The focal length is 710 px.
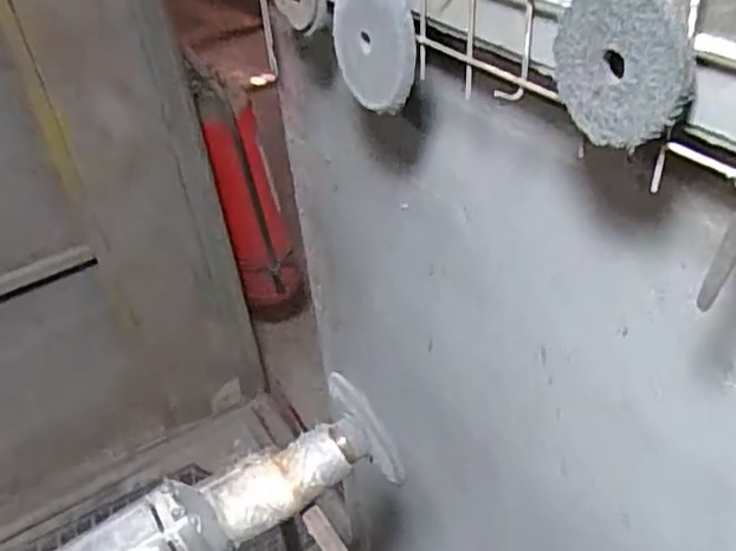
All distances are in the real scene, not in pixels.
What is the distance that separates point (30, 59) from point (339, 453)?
0.877 meters

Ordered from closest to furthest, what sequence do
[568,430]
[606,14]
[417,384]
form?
[606,14]
[568,430]
[417,384]

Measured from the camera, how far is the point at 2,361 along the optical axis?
144.5 centimetres

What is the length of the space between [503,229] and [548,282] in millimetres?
63

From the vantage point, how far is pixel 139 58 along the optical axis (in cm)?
125.1

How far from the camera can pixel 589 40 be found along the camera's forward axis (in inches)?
15.25

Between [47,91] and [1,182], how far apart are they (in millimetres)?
176

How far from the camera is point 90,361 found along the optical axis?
1.491m

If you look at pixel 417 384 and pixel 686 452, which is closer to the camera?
pixel 686 452

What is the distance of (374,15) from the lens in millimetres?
560

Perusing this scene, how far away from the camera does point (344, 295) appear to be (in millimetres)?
983

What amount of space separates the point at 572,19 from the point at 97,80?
103.3 cm

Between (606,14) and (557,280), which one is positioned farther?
(557,280)

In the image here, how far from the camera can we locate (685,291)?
48.0cm

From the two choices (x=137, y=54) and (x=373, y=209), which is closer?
(x=373, y=209)

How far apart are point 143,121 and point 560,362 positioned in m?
0.948

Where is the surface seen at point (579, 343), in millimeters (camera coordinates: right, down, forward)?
(182, 59, 603)

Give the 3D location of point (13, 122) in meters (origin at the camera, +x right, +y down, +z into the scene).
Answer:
(-0.593, -0.255, 1.198)

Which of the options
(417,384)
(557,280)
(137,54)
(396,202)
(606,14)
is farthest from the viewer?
(137,54)

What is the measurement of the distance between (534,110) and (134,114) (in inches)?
36.76

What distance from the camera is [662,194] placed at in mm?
465

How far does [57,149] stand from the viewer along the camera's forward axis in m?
1.251

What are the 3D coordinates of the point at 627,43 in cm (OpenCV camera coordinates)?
(13.6, -12.1, 37.2)
